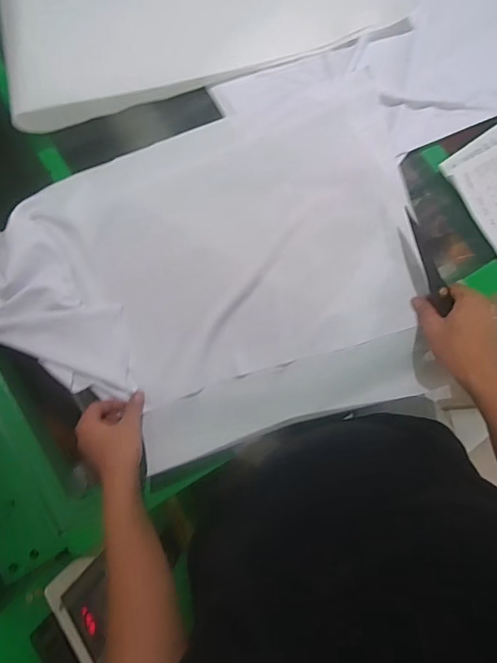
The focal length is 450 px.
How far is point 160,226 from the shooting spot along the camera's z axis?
632mm

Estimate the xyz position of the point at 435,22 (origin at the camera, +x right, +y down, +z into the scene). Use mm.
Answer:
(263, -435, 621)

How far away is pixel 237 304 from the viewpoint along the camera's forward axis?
0.627m

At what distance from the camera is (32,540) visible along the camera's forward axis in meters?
0.628

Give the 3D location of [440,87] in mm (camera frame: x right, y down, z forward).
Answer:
(269, -343, 623)

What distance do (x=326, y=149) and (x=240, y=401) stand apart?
0.368 m

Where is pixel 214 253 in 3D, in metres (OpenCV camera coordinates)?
(-0.048, -0.111, 0.628)

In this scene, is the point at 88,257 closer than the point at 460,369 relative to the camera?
No

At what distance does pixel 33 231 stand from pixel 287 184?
0.372 metres

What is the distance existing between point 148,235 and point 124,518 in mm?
370

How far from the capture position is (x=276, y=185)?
61.0cm

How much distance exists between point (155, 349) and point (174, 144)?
29.5 cm

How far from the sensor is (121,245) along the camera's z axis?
0.630m

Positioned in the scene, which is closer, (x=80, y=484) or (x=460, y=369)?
(x=460, y=369)

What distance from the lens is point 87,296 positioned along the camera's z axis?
633mm

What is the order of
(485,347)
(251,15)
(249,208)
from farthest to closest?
(251,15) → (249,208) → (485,347)

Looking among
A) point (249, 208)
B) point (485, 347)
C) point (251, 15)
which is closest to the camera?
point (485, 347)

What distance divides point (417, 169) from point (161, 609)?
2.101 feet

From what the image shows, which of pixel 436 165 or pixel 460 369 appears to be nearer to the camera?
pixel 460 369

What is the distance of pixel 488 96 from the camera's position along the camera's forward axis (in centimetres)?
61.7

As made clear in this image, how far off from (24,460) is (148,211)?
0.404 metres

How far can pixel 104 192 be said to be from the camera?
628 mm

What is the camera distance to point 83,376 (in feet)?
2.080
